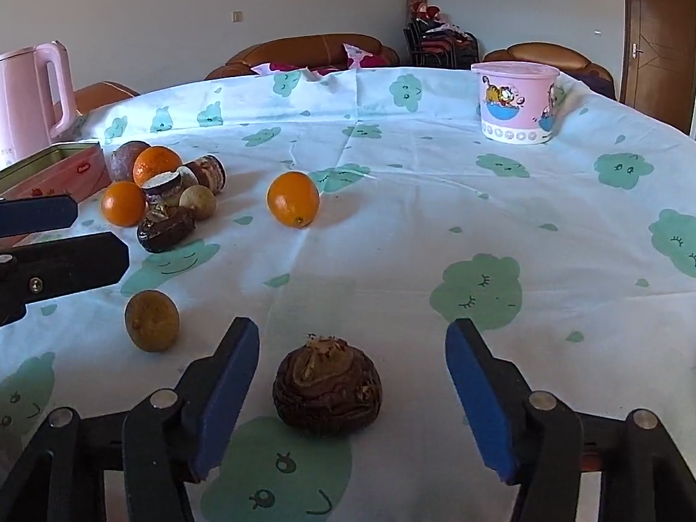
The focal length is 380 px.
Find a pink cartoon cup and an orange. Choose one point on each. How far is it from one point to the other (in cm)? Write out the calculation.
Pink cartoon cup: at (517, 93), depth ≈ 35.5 cm
Orange: at (292, 193), depth ≈ 23.5 cm
Difference across the image ≈ 24.6 cm
Depth difference = 35.5 − 23.5 = 12.0 cm
Straight-line distance = √(difference across the image² + depth difference²) = √(24.6² + 12.0²) = 27.4 cm
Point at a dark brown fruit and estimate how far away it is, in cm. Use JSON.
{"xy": [326, 389], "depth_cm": 11.1}
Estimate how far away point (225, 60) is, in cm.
262.0
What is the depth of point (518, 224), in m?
0.230
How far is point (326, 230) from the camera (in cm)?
23.5
